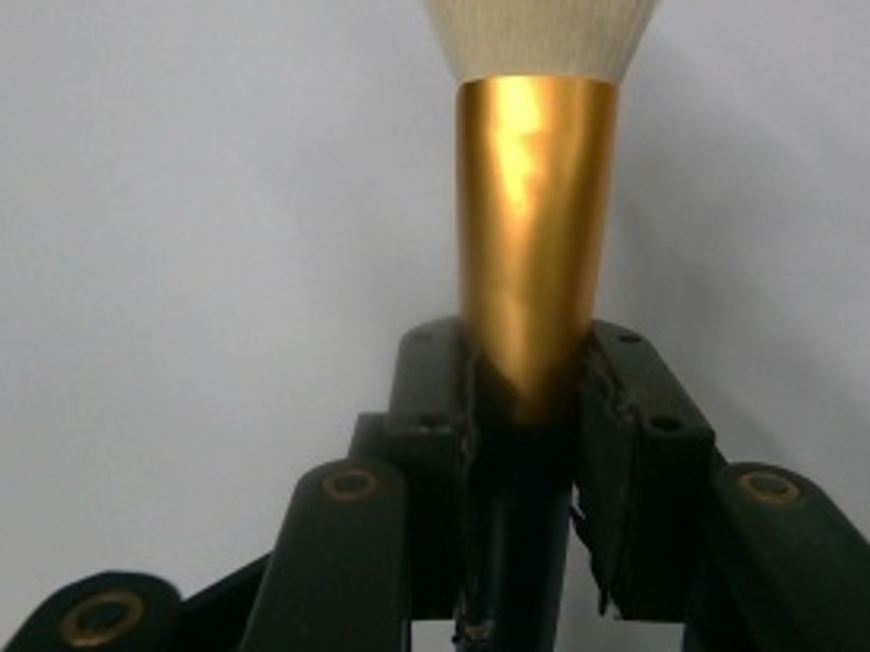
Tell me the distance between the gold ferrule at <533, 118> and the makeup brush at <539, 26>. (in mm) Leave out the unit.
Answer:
10
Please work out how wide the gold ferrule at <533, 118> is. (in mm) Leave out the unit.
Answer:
18
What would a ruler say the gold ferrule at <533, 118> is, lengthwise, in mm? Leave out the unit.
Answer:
43
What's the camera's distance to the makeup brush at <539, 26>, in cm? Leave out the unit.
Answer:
7.6
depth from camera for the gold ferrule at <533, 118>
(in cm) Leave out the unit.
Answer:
7.9
